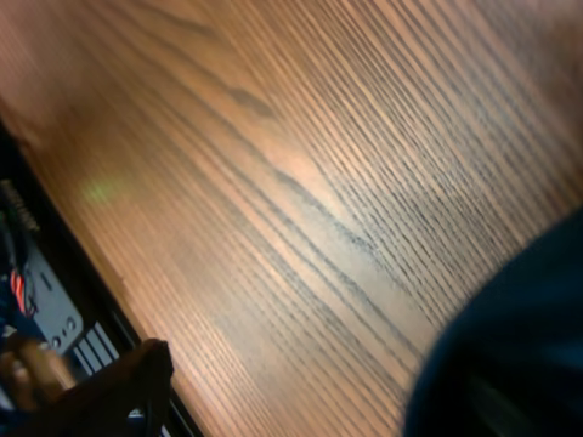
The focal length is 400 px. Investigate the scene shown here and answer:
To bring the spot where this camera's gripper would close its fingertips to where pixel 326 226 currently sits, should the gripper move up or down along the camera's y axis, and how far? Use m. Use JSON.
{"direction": "up", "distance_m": 0.031}

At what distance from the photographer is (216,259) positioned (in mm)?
217

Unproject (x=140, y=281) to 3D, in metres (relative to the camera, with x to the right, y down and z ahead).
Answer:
(-0.100, 0.042, 0.265)

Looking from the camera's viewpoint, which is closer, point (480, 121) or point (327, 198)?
point (480, 121)

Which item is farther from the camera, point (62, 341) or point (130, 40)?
point (62, 341)

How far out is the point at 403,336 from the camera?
16.6 centimetres

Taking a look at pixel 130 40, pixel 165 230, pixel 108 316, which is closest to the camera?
pixel 130 40

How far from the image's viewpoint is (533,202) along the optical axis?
12.5 centimetres

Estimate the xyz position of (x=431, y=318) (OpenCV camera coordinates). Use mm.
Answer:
(56, 40, 156)

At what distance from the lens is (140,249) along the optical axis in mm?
255

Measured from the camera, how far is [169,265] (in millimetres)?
243

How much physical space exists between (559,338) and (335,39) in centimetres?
13.2

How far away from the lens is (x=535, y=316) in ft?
0.435

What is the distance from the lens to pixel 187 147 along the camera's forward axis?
0.205 metres

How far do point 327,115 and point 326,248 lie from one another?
0.057 meters

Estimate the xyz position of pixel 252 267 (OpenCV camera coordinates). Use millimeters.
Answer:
(-20, 25, 204)

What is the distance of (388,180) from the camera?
0.150 metres

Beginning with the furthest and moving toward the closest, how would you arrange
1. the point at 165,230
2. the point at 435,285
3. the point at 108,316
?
the point at 108,316, the point at 165,230, the point at 435,285

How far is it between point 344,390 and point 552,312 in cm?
10.3

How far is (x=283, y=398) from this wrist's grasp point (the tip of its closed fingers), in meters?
0.141

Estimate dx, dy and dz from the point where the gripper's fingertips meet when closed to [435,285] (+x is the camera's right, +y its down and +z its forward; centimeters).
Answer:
(5.3, -0.8, 5.7)

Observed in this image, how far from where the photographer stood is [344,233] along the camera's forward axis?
0.168 metres

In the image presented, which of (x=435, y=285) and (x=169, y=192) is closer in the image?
(x=435, y=285)

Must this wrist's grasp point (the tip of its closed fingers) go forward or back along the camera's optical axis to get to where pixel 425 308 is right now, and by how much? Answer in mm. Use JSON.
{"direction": "forward", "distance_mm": 62}

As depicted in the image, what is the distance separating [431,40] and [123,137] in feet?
0.586

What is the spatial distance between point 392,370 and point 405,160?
0.094 meters

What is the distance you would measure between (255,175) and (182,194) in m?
0.054
